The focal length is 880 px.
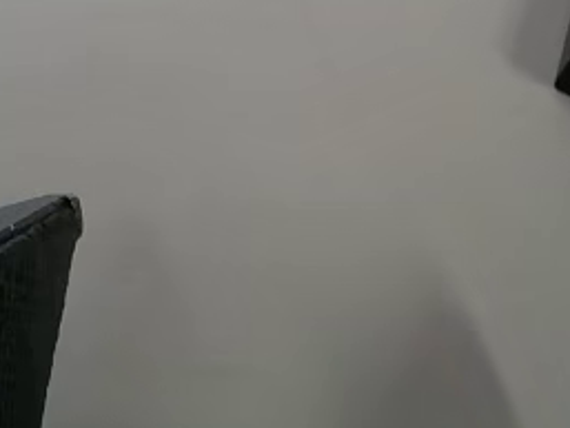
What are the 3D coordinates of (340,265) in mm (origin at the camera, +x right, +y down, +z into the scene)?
(8, 8, 134)

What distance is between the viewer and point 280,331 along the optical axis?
0.123 m

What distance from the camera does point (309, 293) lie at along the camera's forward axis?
0.422 ft

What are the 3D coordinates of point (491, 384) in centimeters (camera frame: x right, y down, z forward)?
(2.9, 2.4, 12.7)

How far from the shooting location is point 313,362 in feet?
0.399

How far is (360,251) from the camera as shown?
13.7cm

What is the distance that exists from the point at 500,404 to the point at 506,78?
0.075 metres

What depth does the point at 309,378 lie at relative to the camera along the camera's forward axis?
120 mm

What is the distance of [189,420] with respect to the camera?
11.0cm

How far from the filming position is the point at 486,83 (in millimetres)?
173

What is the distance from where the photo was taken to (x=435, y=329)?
13.1 cm

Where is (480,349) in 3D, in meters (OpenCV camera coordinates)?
(0.029, 0.020, 0.131)

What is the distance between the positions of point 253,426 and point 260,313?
0.017m

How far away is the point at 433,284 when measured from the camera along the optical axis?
13.6 centimetres
